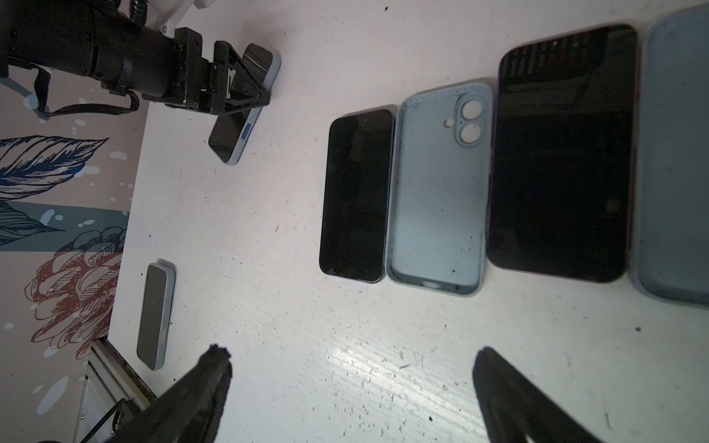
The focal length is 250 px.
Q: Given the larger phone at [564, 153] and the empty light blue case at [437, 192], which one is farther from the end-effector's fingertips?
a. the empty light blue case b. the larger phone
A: b
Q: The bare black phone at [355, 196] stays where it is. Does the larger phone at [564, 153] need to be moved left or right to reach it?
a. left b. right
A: a
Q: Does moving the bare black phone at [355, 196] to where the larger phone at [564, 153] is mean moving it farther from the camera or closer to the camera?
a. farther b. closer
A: b
